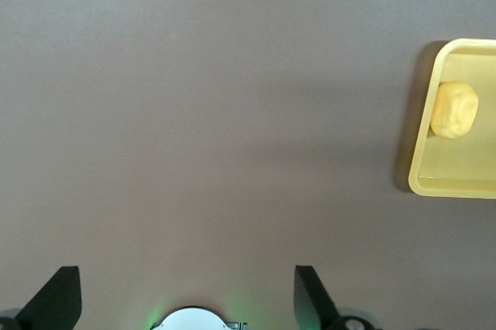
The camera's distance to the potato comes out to 557 millimetres.
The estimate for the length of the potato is 88 millimetres.
